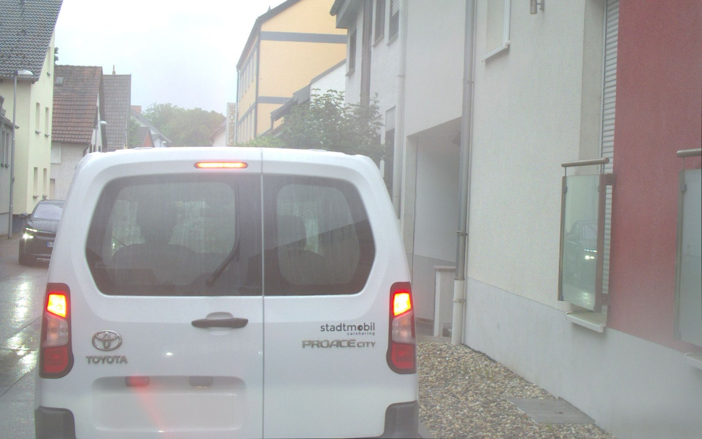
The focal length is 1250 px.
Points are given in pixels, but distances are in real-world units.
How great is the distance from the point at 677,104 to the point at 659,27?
0.59m

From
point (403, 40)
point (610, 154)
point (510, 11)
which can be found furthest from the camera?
point (403, 40)

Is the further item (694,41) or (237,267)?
(694,41)

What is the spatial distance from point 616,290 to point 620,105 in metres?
1.35

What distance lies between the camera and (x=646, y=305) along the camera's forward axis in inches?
313

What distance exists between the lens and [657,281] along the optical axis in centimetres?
770

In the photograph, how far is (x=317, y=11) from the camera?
5425 cm

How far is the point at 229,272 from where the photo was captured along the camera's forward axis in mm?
5520

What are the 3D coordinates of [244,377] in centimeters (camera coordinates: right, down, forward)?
(-45, 70, 544)

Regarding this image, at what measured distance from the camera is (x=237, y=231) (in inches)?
217

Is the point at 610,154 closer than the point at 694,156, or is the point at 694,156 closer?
the point at 694,156

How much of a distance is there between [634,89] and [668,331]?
1722 millimetres

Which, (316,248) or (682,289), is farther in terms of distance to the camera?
(682,289)

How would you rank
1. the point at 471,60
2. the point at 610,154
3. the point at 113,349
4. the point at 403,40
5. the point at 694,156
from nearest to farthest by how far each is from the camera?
the point at 113,349
the point at 694,156
the point at 610,154
the point at 471,60
the point at 403,40

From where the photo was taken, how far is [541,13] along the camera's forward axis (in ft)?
35.3

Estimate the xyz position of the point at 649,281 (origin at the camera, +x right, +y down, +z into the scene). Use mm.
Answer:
(1889, 412, 7868)

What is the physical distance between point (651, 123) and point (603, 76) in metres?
1.53

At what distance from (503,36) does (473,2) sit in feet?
5.51

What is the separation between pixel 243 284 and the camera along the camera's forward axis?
214 inches

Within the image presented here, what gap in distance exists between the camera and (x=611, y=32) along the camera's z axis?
9.38 meters

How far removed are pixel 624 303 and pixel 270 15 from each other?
153 ft

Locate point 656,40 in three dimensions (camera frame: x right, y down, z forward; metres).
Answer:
(1.94, -1.10, 7.92)

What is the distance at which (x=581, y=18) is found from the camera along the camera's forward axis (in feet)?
32.1
